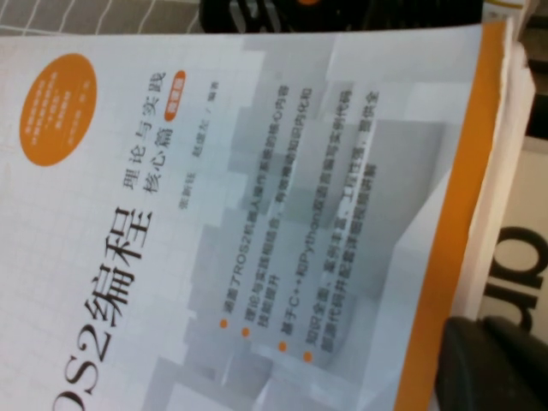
> The surface at (279, 323) to the surface at (250, 299), how far?
0.012 m.
> The surface at (491, 382) to the surface at (485, 168), how far?
0.058 m.
> The surface at (285, 52) to the surface at (338, 390), how far?
0.103 m.
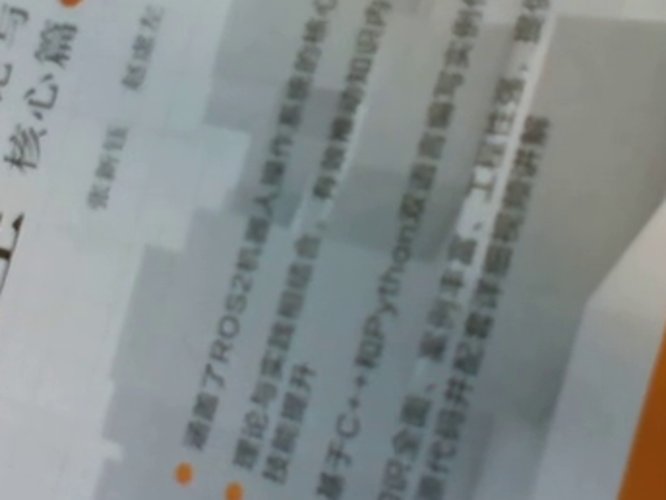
> The surface at (51, 283) to the surface at (148, 493), how far?
0.035 m.
> The surface at (41, 312) to the surface at (101, 326), how far?
0.011 m.
> The surface at (419, 146) to the surface at (508, 86), how far?
0.013 m.
